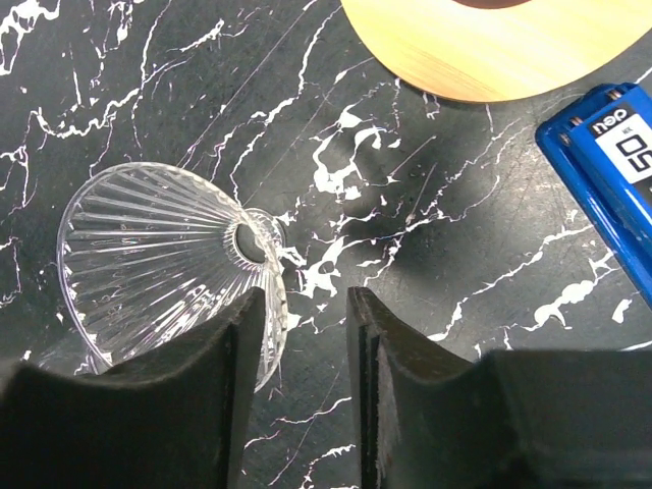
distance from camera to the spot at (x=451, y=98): 15 cm
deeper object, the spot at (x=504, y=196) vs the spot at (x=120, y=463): The spot at (x=504, y=196)
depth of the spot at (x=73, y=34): 22 cm
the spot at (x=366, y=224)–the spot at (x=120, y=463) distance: 16 cm
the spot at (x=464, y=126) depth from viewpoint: 17 cm
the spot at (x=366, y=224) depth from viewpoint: 20 cm
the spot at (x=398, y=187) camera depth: 19 cm
